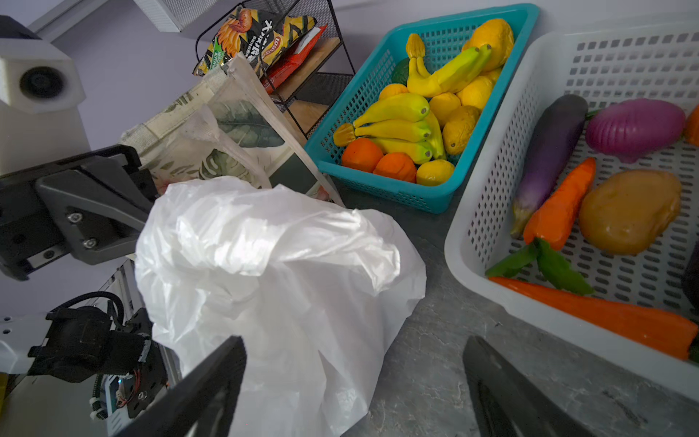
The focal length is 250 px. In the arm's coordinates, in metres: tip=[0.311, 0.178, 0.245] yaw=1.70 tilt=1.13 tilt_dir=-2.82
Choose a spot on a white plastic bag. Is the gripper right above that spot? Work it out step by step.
White plastic bag: pixel (253, 258)
Where the gripper would land: (433, 381)
Offset right in the picture ≈ -0.038 m
Offset up in the picture ≈ 0.033 m
Picture right, in the arm's axes = (cos(yaw), sin(yaw)) = (cos(1.70), sin(1.70)) = (-0.129, 0.992)
Picture up, in the arm's axes = (-sin(yaw), cos(yaw)) = (-0.992, -0.129)
Move = offset right * picture right + offset up * picture up = -0.038 * (-0.129, 0.992) + 0.033 * (-0.992, -0.129) = (-0.028, -0.042) m
New position = tip + move = (0.311, 0.178) + (-0.028, -0.042) = (0.283, 0.136) m
Distance to move = sqrt((-0.028)^2 + (-0.042)^2) = 0.050 m
Lined up (within 0.02 m)? 0.050 >= 0.02, so no
